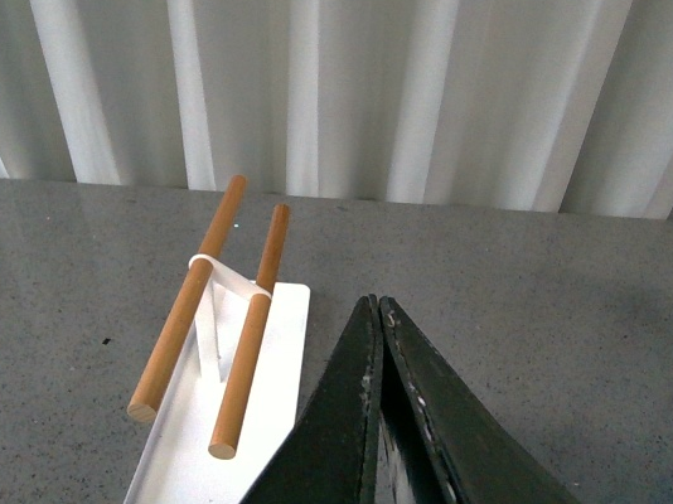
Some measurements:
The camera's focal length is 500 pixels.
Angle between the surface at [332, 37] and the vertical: 4 deg
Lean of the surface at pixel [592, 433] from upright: 90 deg
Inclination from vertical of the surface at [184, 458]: 88 deg
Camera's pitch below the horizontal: 35 deg
